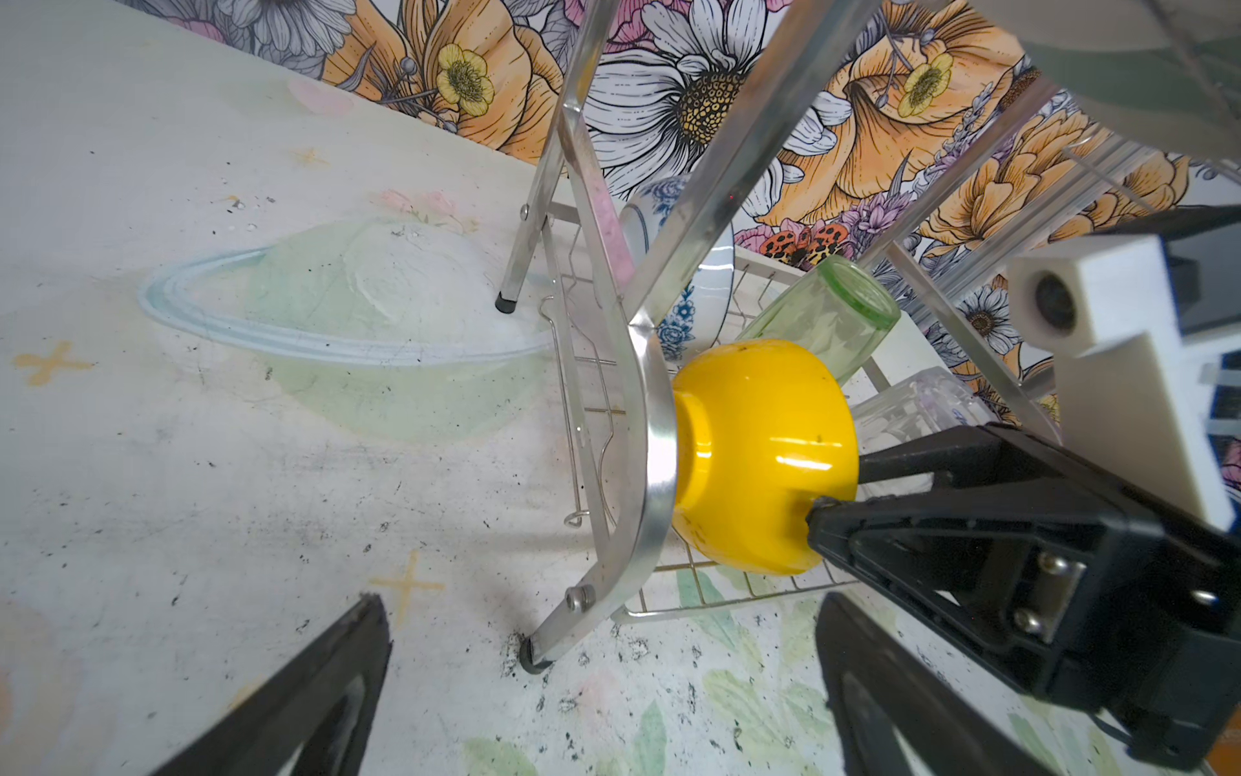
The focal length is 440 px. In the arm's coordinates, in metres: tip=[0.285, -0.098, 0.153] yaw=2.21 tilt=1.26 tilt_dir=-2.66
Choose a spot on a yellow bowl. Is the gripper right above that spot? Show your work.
Yellow bowl: at (764, 421)
Spot straight below the gripper: (460, 723)
Offset right in the picture: about 0.076 m
Offset up in the picture: about 0.079 m
Picture right, in the arm's axes = (cos(yaw), sin(yaw)) = (cos(2.21), sin(2.21)) = (-0.597, 0.803)
Picture up, in the arm's axes = (-sin(yaw), cos(yaw)) = (-0.803, -0.597)
Move = offset right * picture right + offset up * picture up = 0.076 * (-0.597, 0.803) + 0.079 * (-0.803, -0.597) = (-0.109, 0.014) m
New position = tip + move = (0.285, -0.098) + (-0.109, 0.014) = (0.176, -0.084) m
Length of the move = sqrt((-0.109)^2 + 0.014^2) = 0.110 m
Lined up (within 0.02 m)? 0.110 >= 0.02, so no
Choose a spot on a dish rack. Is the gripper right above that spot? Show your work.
Dish rack: at (821, 28)
Spot straight below the gripper: (460, 723)
Offset right in the picture: about 0.005 m
Offset up in the picture: about 0.079 m
Picture right, in the arm's axes = (cos(yaw), sin(yaw)) = (cos(2.21), sin(2.21)) = (-0.597, 0.803)
Picture up, in the arm's axes = (-sin(yaw), cos(yaw)) = (-0.803, -0.597)
Move = offset right * picture right + offset up * picture up = 0.005 * (-0.597, 0.803) + 0.079 * (-0.803, -0.597) = (-0.066, -0.043) m
New position = tip + move = (0.285, -0.098) + (-0.066, -0.043) = (0.219, -0.141) m
Length of the move = sqrt((-0.066)^2 + (-0.043)^2) = 0.079 m
Lined up (within 0.02 m)? 0.079 >= 0.02, so no
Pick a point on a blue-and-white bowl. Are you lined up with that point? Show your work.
Blue-and-white bowl: at (691, 327)
Spot straight below the gripper: (460, 723)
Offset right in the picture: about 0.071 m
Offset up in the picture: about 0.156 m
Picture right, in the arm's axes = (cos(yaw), sin(yaw)) = (cos(2.21), sin(2.21)) = (-0.597, 0.803)
Picture up, in the arm's axes = (-sin(yaw), cos(yaw)) = (-0.803, -0.597)
Move = offset right * picture right + offset up * picture up = 0.071 * (-0.597, 0.803) + 0.156 * (-0.803, -0.597) = (-0.168, -0.036) m
New position = tip + move = (0.285, -0.098) + (-0.168, -0.036) = (0.117, -0.134) m
Length of the move = sqrt((-0.168)^2 + (-0.036)^2) = 0.172 m
Lined up (within 0.02 m)? 0.172 >= 0.02, so no
